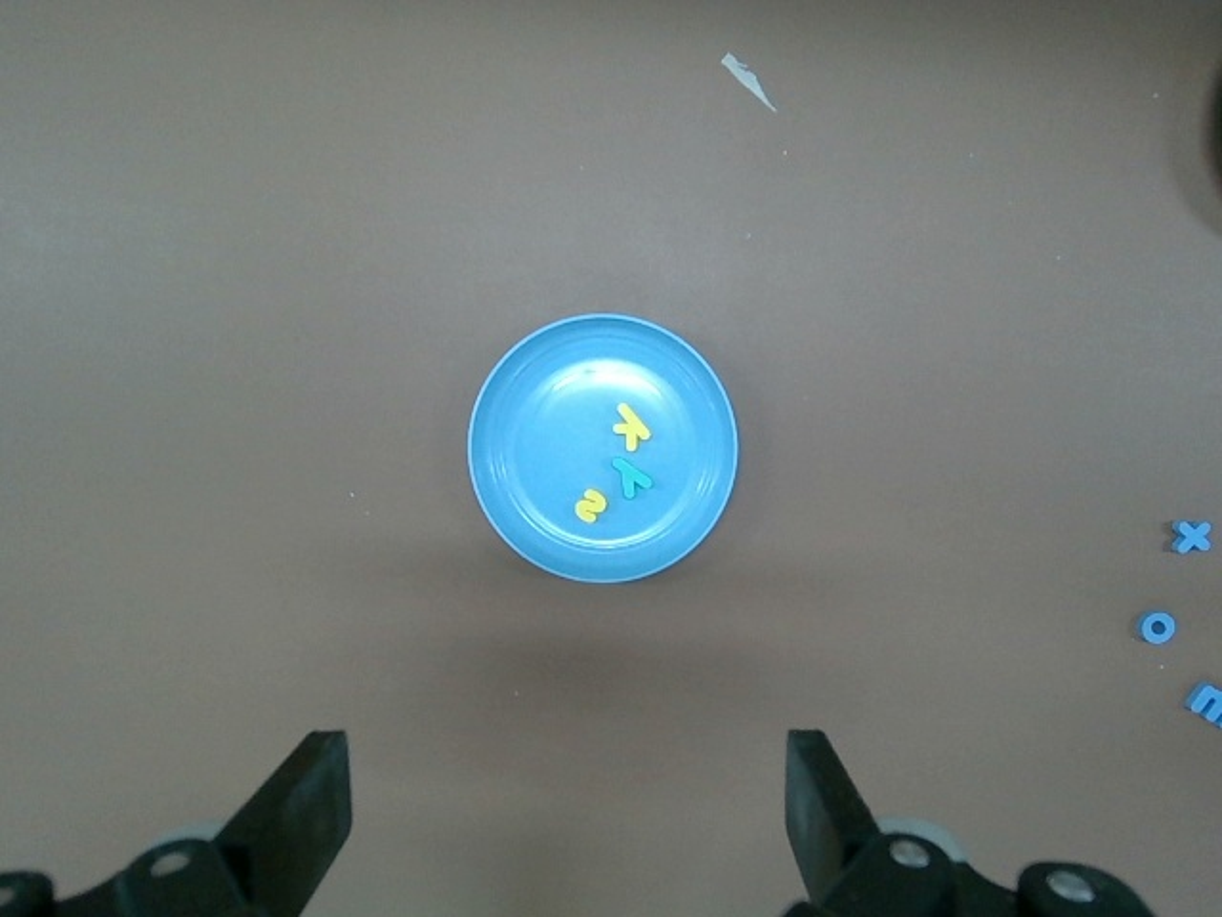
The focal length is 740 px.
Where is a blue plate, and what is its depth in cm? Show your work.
Location: (604, 434)
Edges: (468, 448), (736, 448)
Size in the image = 736 − 468 = 268 px
True size ≈ 19.6 cm
Depth = focal length × true size ÷ size in the image = 740 × 19.6 ÷ 268 = 54.1 cm
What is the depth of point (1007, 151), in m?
0.538
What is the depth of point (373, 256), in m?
0.557
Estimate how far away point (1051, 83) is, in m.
0.533
